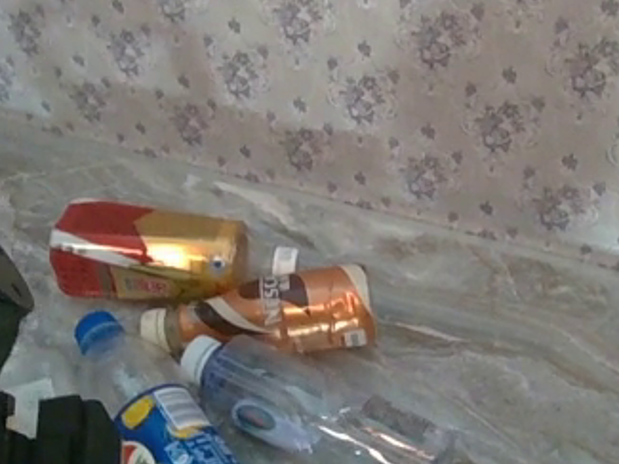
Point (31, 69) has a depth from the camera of 75 cm.
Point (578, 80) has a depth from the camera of 54 cm.
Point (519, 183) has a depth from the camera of 61 cm.
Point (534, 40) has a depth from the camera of 53 cm.
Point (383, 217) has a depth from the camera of 66 cm.
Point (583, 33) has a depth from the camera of 52 cm.
